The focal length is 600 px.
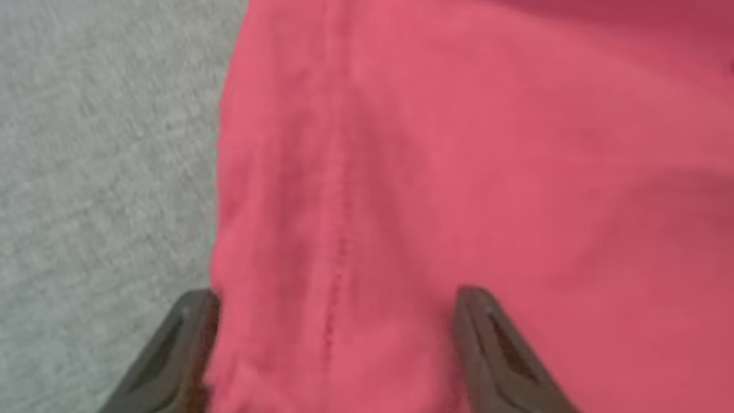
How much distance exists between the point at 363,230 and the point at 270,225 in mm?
18

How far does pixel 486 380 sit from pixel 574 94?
2.82 inches

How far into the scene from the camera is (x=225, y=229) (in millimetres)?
111

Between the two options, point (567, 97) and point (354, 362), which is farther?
point (567, 97)

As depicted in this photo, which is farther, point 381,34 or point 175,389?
point 381,34

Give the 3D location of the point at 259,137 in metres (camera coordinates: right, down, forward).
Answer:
(-0.021, -0.013, 0.118)

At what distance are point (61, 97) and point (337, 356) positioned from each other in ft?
0.308

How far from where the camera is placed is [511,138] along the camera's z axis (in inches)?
4.95

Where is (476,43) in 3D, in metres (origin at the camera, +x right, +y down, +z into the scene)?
(0.024, -0.036, 0.137)

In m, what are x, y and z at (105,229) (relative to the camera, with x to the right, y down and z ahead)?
(-0.054, 0.005, 0.121)

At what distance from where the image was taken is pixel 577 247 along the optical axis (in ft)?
0.374

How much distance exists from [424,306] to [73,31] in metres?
0.114

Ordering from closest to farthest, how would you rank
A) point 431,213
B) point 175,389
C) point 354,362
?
point 175,389 < point 354,362 < point 431,213

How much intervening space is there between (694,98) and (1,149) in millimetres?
150

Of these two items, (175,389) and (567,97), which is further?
(567,97)

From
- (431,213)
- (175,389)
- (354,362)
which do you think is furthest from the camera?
(431,213)

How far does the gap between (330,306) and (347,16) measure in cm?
7.0

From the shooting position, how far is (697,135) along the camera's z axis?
0.399ft

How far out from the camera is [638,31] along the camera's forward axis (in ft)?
0.448

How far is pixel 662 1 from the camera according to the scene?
0.132 metres

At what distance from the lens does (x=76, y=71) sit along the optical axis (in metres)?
0.143

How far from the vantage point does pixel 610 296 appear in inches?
4.31

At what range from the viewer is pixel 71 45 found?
0.486ft
